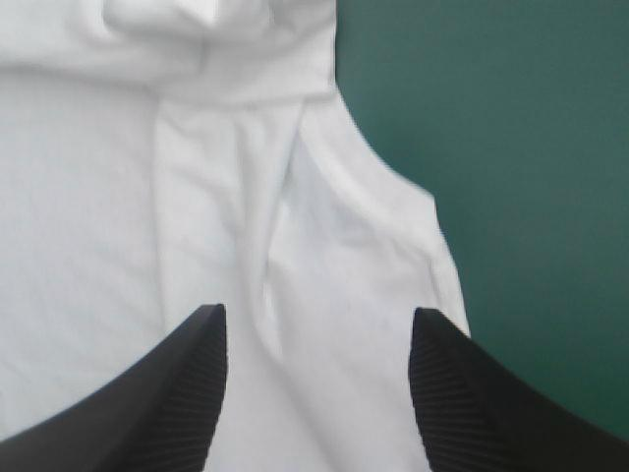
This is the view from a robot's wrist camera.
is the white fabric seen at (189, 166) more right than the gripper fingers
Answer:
no
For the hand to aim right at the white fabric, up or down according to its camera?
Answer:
up
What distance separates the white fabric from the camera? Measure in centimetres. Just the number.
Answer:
23.9
